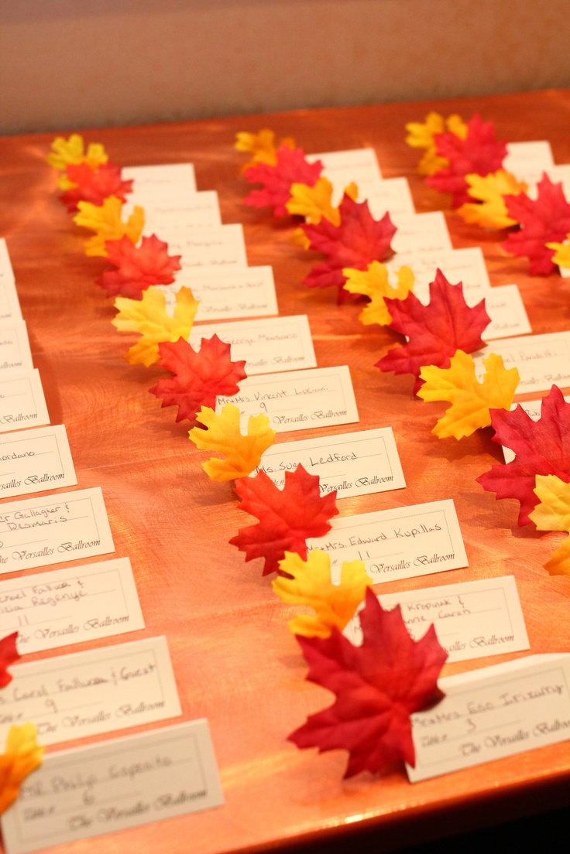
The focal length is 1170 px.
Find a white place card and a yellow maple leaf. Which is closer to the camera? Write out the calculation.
White place card: at (461, 616), depth ≈ 60.0 cm
Yellow maple leaf: at (468, 392), depth ≈ 66.4 cm
Comparison: 60.0 < 66.4
Closer to the camera: white place card
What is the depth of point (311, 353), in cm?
69.5
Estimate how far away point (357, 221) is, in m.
0.74
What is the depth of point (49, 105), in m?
0.79
